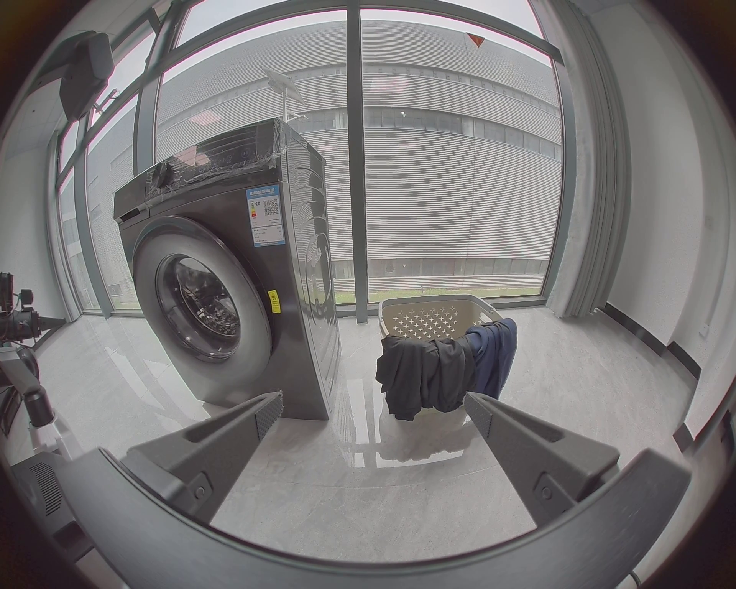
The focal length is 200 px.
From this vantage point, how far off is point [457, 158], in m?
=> Approximately 0.941 meters.
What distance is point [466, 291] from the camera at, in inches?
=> It's roughly 51.3 inches from the lens.
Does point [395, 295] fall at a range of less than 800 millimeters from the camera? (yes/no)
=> No.
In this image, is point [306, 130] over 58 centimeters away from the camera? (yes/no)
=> Yes.
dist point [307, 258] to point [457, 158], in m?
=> Somewhere around 1.059 meters.
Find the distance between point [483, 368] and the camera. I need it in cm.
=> Roughly 48.0 centimeters from the viewpoint.
